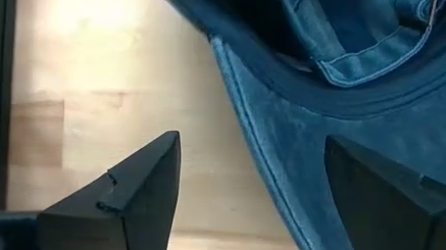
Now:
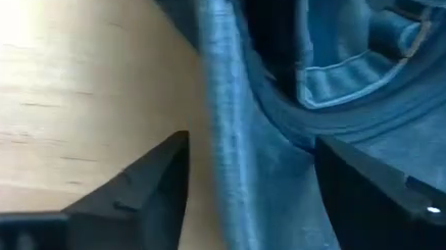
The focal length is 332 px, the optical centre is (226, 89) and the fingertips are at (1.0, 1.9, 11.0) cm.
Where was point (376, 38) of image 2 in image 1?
[402, 15]
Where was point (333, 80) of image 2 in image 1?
[367, 60]
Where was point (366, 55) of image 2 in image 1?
[399, 31]
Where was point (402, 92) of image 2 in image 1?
[441, 55]
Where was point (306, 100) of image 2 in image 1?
[338, 82]
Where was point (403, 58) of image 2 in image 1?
[427, 27]
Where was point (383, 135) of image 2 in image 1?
[426, 95]
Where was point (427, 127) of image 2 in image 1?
out of view
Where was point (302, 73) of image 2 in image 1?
[319, 64]
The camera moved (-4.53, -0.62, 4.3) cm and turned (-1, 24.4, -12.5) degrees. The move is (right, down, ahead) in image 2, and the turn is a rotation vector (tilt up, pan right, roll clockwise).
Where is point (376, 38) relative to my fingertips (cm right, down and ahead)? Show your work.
In image 1: (402, 15)
Lens distortion: small
With the camera's turn undone = (402, 15) rotated by (1, -24.4, 12.5) degrees = (258, 39)
Parallax in x = 258 - 376 = -118 px
Pixels from centre = 258 - 226 = 32 px
Depth = (focal length · move right - pixels from centre · move ahead) / parallax = (332 · (-4.53) - 32 · 4.3) / (-118) = (-1503.96 - 137.6) / (-118) = -1641.56 / (-118) = 13.9 cm
Right of the camera = (x - centre x) · depth / focal length = (376 - 226) · 13.9 / 332 = 6.3 cm
Down from the camera = (y - centre y) · depth / focal length = (38 - 89) · 13.9 / 332 = -2.1 cm
From the fingertips = (right, down, depth) - fingertips = (6.3, -2.1, 13.9) - (1.0, 1.9, 11.0) = (5.3, -4.0, 2.9) cm
Is that point where the fingertips would close? no
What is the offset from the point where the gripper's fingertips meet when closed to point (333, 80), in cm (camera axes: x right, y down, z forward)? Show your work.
In image 1: (367, 60)
Lens distortion: small
With the camera's turn undone = (367, 60) rotated by (1, -24.4, 12.5) degrees = (222, 71)
Parallax in x = 222 - 333 = -111 px
Pixels from centre = 222 - 226 = -4 px
Depth = (focal length · move right - pixels from centre · move ahead) / parallax = (332 · (-4.53) - (-4) · 4.3) / (-111) = (-1503.96 - (-17.2)) / (-111) = -1486.76 / (-111) = 13.4 cm
Right of the camera = (x - centre x) · depth / focal length = (333 - 226) · 13.4 / 332 = 4.3 cm
Down from the camera = (y - centre y) · depth / focal length = (80 - 89) · 13.4 / 332 = -0.4 cm
From the fingertips = (right, down, depth) - fingertips = (4.3, -0.4, 13.4) - (1.0, 1.9, 11.0) = (3.3, -2.3, 2.4) cm
Is that point where the fingertips would close? no
